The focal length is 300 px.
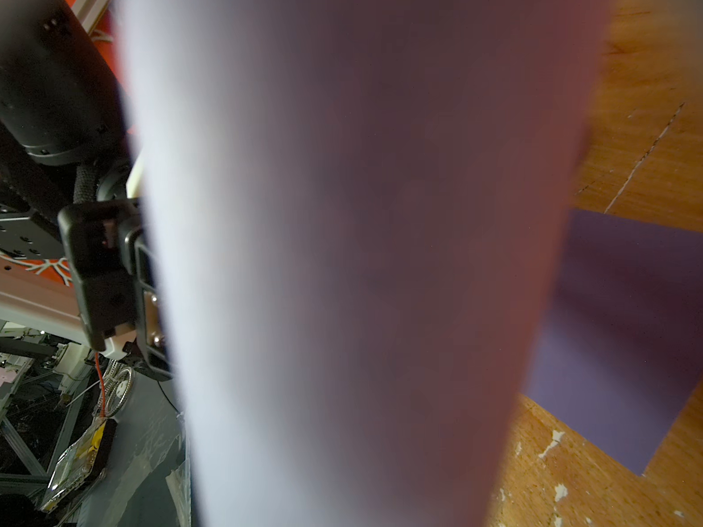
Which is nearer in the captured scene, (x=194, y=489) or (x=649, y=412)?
(x=649, y=412)

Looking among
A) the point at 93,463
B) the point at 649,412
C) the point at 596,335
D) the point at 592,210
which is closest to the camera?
the point at 649,412

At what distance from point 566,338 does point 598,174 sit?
0.139 meters

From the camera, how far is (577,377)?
0.216 metres

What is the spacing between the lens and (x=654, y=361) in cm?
19.8

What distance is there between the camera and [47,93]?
148mm

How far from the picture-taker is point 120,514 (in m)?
0.487

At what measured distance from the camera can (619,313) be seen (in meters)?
0.219

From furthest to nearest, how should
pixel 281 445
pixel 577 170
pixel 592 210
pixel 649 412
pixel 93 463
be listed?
pixel 93 463 > pixel 577 170 > pixel 592 210 > pixel 649 412 > pixel 281 445

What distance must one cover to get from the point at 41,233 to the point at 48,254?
29mm

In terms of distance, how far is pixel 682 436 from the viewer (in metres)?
0.179

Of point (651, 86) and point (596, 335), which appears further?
point (651, 86)

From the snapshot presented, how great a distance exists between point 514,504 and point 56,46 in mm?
363

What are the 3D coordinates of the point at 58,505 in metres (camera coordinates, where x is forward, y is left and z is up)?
(0.596, 0.620, -0.478)

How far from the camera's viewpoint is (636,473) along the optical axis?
18.2 centimetres

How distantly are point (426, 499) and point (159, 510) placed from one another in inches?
21.73

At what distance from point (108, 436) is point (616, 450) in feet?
2.853

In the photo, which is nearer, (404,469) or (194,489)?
(404,469)

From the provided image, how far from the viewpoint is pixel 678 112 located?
254mm

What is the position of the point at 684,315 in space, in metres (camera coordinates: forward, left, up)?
(0.200, -0.204, -0.030)

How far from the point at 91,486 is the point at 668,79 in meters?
1.045

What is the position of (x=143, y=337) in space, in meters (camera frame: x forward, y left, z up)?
(0.107, 0.078, -0.026)

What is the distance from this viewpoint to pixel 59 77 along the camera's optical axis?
5.77 inches
